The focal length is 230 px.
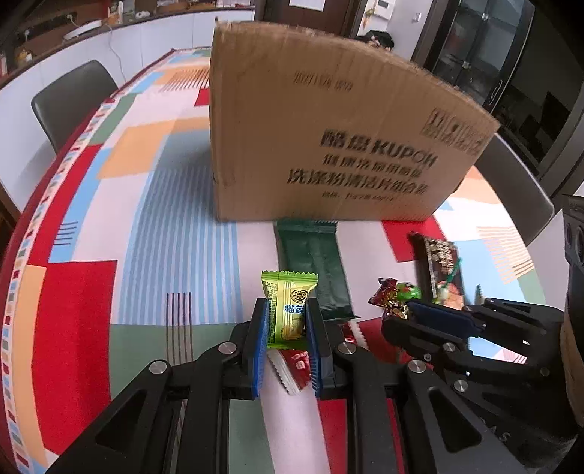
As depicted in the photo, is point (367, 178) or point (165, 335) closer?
point (165, 335)

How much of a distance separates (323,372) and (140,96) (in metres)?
0.528

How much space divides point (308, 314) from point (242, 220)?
0.350ft

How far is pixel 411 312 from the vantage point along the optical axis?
13.6 cm

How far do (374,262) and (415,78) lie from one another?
0.152m

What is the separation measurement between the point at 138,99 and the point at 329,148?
42.5cm

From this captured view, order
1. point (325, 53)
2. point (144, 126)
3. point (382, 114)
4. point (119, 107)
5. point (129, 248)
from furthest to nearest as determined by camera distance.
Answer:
point (119, 107) > point (144, 126) > point (129, 248) > point (382, 114) > point (325, 53)

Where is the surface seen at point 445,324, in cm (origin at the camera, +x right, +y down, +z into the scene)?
(9.9, 5.5, 11.6)

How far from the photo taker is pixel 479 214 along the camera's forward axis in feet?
0.963

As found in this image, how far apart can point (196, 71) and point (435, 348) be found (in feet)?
2.208

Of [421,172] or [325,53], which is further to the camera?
[421,172]

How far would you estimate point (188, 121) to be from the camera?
0.916 ft

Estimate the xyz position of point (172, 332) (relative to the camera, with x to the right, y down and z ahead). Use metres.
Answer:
(-0.081, 0.064, 0.132)

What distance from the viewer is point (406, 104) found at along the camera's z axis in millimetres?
112

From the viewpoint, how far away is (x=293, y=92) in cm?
10.4

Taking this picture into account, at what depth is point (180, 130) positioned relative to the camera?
264 millimetres

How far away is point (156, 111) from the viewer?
0.959 feet

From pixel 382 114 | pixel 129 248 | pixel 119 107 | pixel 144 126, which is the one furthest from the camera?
pixel 119 107

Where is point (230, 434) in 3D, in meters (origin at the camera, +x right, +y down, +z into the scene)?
(-0.038, 0.123, 0.100)

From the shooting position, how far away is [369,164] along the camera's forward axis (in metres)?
0.154

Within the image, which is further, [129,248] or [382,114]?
[129,248]

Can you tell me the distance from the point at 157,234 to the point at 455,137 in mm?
256

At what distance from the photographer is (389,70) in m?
0.093
